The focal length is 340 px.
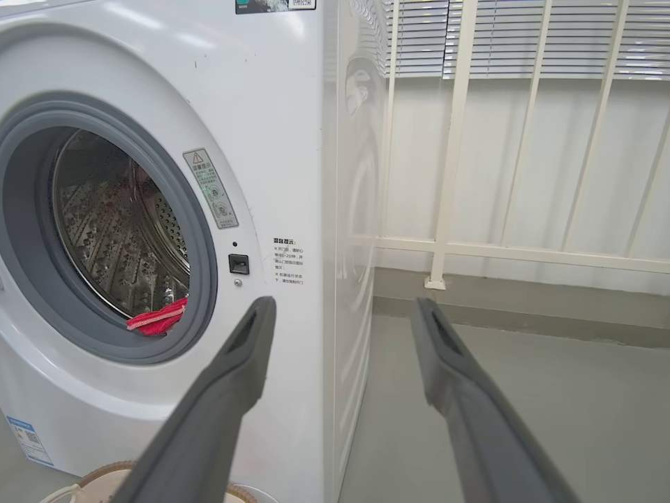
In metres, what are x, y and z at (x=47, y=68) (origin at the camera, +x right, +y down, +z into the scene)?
(-0.301, -0.191, 0.337)

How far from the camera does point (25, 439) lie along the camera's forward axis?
1.885ft

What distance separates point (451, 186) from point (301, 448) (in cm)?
89.3

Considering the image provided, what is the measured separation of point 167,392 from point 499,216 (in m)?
1.129

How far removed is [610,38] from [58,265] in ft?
4.695

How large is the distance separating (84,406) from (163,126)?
434 millimetres

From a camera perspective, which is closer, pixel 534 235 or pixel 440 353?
pixel 440 353

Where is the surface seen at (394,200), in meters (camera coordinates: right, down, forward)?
(0.210, -0.181, 1.238)

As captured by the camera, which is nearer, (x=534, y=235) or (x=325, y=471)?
(x=325, y=471)

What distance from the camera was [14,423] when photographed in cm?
56.4

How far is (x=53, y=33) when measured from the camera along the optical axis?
31.6 cm

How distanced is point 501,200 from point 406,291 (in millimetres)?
453

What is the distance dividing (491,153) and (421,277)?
493 mm

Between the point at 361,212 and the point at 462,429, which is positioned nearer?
the point at 462,429

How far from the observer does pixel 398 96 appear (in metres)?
1.121

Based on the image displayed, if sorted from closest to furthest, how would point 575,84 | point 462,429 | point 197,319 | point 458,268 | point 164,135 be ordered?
point 462,429
point 164,135
point 197,319
point 575,84
point 458,268

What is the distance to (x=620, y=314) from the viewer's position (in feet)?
3.631

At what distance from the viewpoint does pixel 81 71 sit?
0.329 meters

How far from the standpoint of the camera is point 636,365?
0.937 meters

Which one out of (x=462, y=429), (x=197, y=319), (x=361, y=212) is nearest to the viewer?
(x=462, y=429)

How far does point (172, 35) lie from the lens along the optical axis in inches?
11.26

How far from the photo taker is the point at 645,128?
102.9 centimetres

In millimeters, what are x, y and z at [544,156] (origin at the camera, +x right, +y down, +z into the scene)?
(678, -306, 1106)
